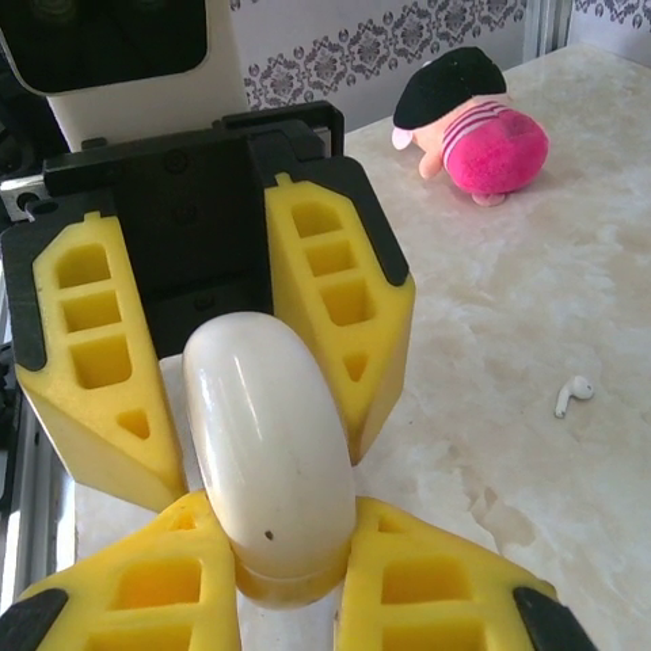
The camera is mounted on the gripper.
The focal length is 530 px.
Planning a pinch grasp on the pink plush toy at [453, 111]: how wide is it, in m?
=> Roughly 0.119 m.
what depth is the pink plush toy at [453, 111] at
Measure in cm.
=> Maybe 52.9 cm.
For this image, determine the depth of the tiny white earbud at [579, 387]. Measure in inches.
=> Maybe 13.9 in.
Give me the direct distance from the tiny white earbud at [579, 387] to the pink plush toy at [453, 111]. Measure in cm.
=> Close to 31.1 cm.
